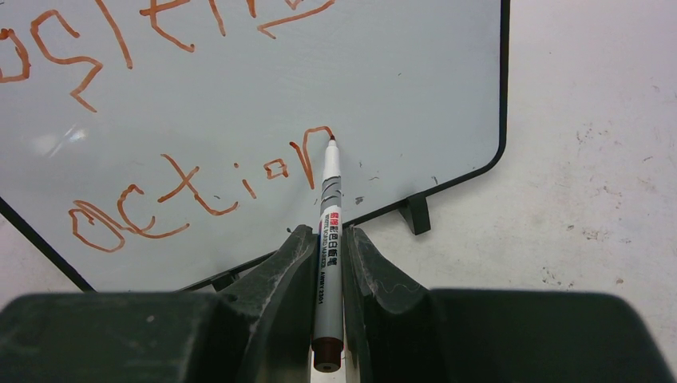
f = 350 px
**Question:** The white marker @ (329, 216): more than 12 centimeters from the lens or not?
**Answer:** Yep

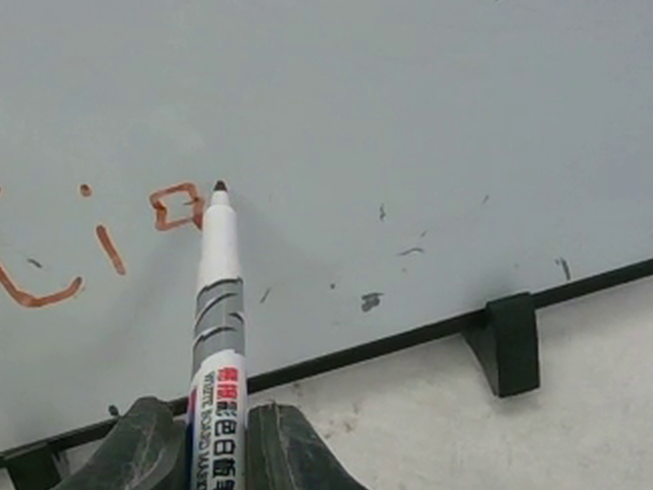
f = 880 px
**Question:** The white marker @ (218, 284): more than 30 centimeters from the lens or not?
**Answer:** Nope

